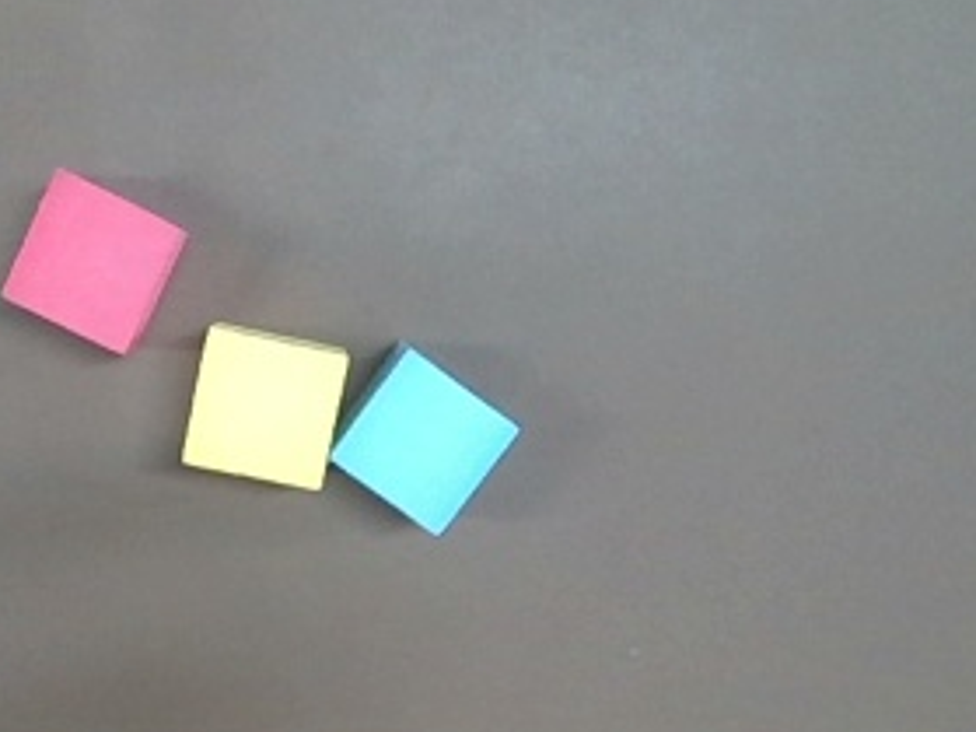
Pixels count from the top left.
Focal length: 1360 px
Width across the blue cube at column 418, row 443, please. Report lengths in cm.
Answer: Around 6.3 cm
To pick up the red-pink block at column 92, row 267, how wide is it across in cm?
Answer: Around 6.0 cm
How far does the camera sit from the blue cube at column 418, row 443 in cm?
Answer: Around 59.0 cm
